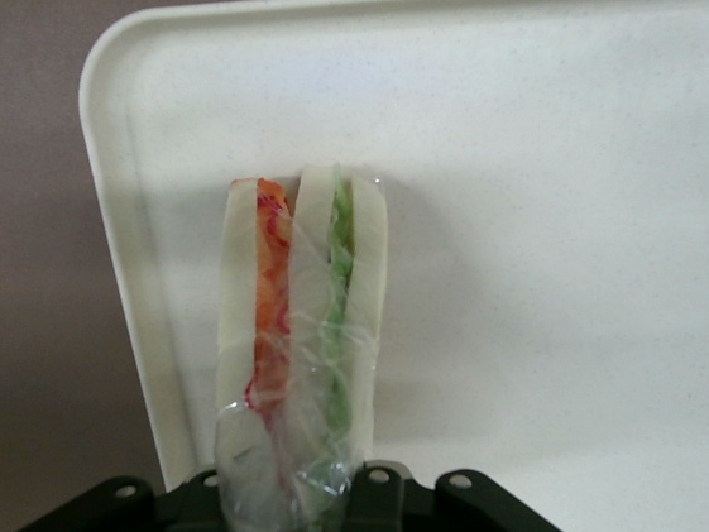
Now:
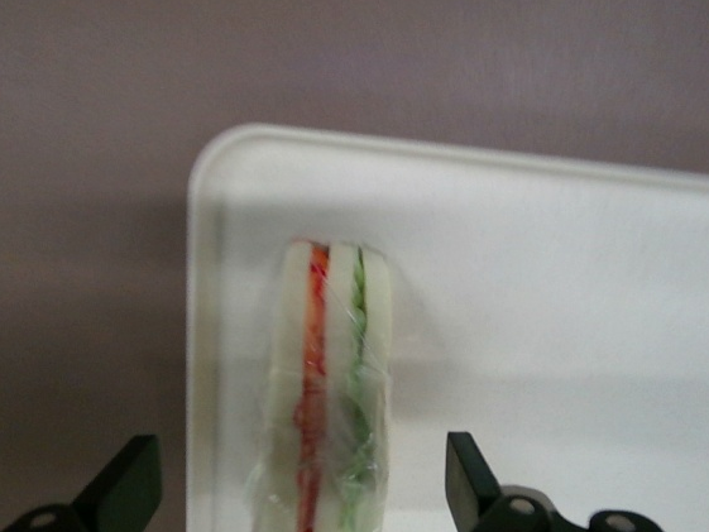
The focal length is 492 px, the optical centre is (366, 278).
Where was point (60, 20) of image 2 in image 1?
out of view
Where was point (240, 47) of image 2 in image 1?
out of view
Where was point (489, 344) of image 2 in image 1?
[492, 263]
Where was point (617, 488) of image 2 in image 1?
[674, 417]
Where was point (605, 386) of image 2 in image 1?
[645, 294]
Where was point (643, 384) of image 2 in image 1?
[694, 285]
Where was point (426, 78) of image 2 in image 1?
out of view
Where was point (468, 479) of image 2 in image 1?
on the gripper
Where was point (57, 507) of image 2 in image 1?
on the gripper
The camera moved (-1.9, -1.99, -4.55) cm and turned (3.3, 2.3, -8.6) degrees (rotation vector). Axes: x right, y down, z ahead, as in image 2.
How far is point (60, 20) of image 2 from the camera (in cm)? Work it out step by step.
In image 1: out of view, so can't triangulate
Estimated depth ≈ 21.9 cm
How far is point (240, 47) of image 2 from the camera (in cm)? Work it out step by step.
In image 1: out of view, so can't triangulate
Estimated depth ≈ 21.5 cm
